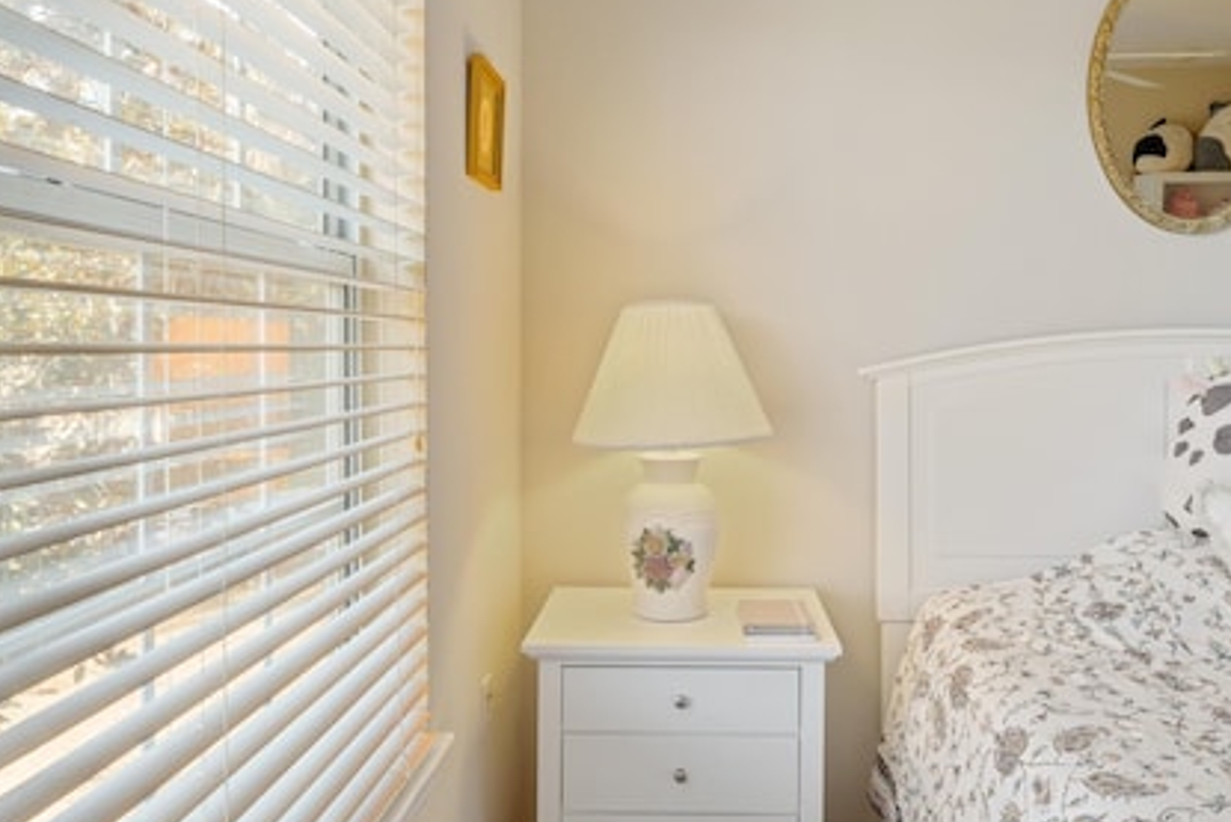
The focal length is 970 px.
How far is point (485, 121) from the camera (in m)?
1.914
